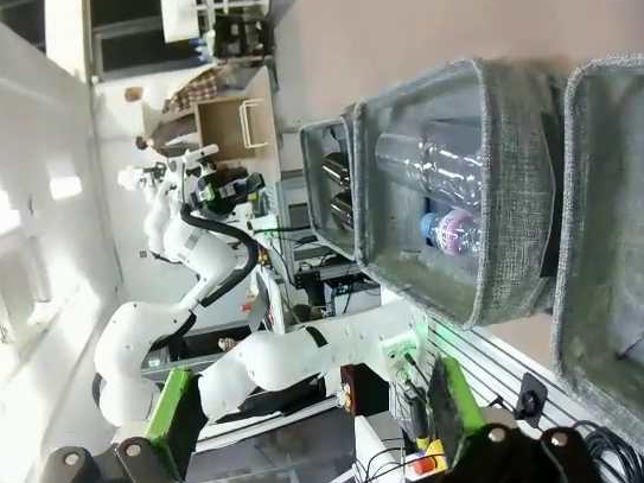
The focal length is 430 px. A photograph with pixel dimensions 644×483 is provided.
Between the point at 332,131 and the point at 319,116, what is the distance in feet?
0.424

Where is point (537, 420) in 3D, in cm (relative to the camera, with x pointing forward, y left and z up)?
(57.9, -34.2, -27.7)

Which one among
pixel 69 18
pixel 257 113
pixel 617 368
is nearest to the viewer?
pixel 617 368

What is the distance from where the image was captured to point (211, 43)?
4.291 metres

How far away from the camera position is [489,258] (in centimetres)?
30.0

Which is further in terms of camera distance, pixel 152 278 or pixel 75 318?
pixel 152 278

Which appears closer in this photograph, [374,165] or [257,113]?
[374,165]

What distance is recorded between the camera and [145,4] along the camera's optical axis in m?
4.327

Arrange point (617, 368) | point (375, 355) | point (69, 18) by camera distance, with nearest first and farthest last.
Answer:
point (617, 368), point (375, 355), point (69, 18)

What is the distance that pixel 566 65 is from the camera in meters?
0.302

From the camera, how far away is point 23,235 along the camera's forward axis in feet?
8.409

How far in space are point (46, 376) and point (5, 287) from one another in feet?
2.352

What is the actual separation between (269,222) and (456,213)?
1.770 metres

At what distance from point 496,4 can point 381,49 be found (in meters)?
0.271

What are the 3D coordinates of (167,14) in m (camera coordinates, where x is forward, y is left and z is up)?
(4.223, 1.720, 2.594)

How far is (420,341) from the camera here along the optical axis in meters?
0.916

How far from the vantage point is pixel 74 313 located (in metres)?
3.192

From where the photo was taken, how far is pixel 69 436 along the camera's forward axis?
8.355ft

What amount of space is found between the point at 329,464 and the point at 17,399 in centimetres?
243.9

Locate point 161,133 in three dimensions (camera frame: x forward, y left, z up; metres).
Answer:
(4.296, 1.699, 1.165)

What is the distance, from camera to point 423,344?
0.909 m

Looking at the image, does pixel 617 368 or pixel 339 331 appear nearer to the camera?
pixel 617 368

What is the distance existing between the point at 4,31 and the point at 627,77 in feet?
11.911
